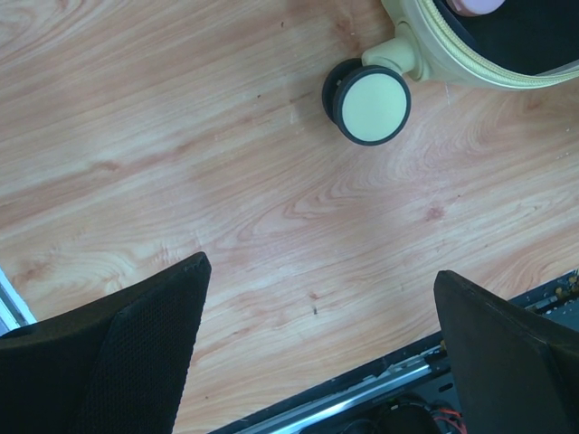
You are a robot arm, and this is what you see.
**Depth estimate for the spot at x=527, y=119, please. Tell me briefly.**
The spot at x=527, y=119 sits about 32.6 centimeters away.

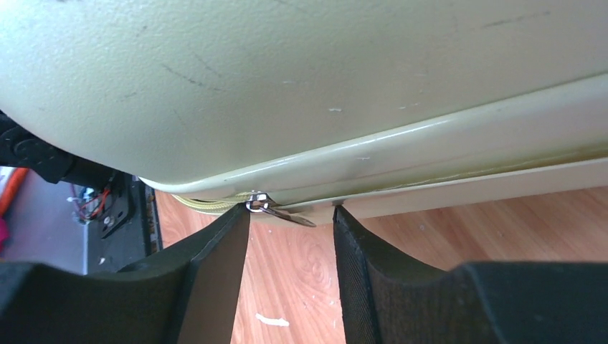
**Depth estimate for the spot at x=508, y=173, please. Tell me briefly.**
The spot at x=508, y=173 sits about 11.4 centimeters away.

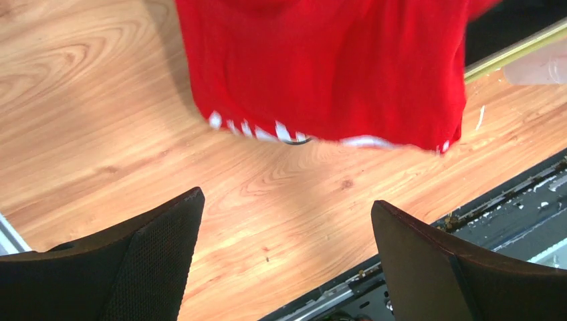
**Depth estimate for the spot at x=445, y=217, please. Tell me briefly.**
The spot at x=445, y=217 sits about 41.7 centimeters away.

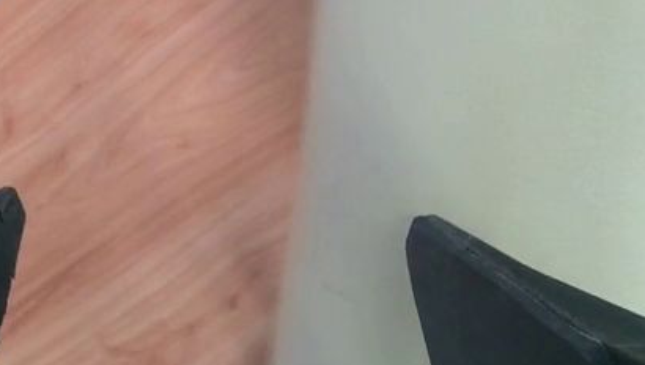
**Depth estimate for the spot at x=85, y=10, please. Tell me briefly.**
The spot at x=85, y=10 sits about 42.6 centimeters away.

